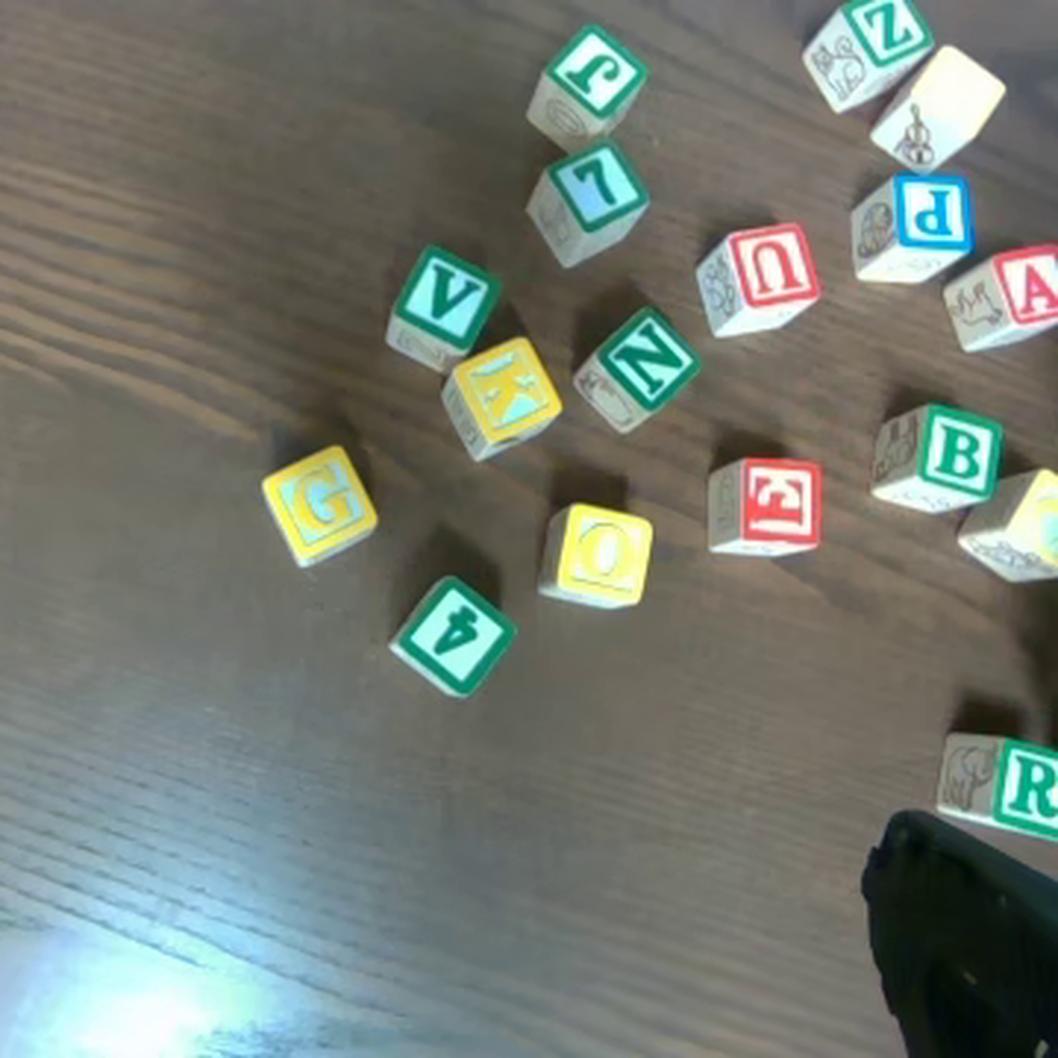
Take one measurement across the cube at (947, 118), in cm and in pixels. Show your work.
Real span ≈ 3.2 cm
Edge pixels: (908, 83), (969, 139)
Span in pixels = √((969 − 908)² + (139 − 83)²) = 83 px
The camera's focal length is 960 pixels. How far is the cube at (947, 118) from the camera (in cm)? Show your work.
Depth = focal length × real span ÷ span in pixels = 960 × 3.2 ÷ 83 = 37.0 cm
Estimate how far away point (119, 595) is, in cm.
33.8
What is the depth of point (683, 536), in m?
0.362
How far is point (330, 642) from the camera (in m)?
0.343
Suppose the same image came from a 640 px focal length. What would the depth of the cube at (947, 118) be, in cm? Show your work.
Depth = focal length × real span ÷ span in pixels = 640 × 3.2 ÷ 83 = 24.7 cm
